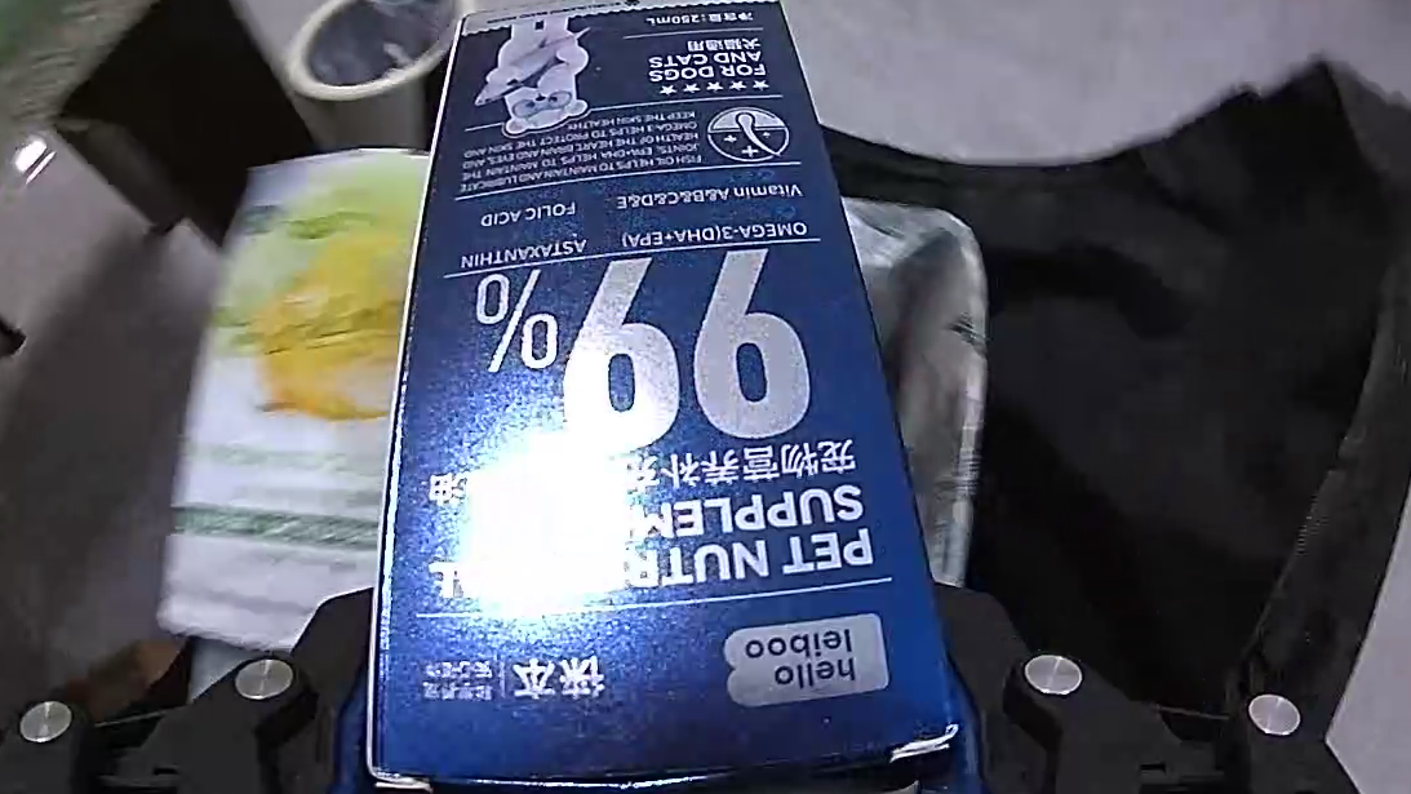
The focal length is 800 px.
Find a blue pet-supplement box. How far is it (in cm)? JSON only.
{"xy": [655, 577], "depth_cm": 8.0}
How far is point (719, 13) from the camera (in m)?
0.141
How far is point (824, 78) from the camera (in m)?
1.067
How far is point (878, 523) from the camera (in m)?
0.082
